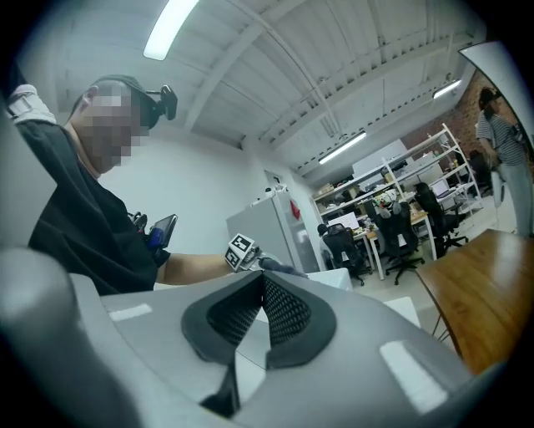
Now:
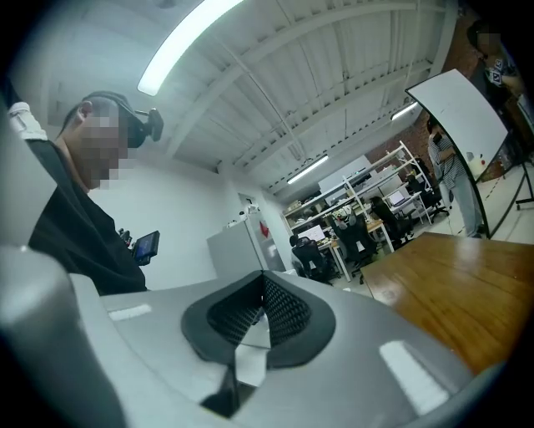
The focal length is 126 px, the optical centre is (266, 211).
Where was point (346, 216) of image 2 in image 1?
[390, 203]
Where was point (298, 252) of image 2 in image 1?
[329, 240]
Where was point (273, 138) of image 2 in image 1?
[303, 109]
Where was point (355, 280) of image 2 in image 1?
[390, 279]
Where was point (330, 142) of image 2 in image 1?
[367, 119]
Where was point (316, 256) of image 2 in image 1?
[350, 246]
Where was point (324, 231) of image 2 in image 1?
[359, 220]
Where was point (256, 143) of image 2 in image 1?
[284, 115]
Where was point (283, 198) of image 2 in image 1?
[313, 180]
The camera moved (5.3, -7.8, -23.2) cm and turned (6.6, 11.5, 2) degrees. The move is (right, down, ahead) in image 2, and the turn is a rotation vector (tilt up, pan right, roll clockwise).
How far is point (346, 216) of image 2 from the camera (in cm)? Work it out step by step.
Match in image 1: (390, 203)
Lens distortion: too large to triangulate
Estimated depth ~ 164.5 cm
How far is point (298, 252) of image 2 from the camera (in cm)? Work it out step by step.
Match in image 1: (329, 240)
Lens distortion: small
Corrected for the turn = (329, 240) rotated by (-6.6, -11.5, -2) degrees = (302, 251)
Disparity in x = 302 - 298 = 4 px, too small to triangulate
Estimated depth ~ 226.2 cm
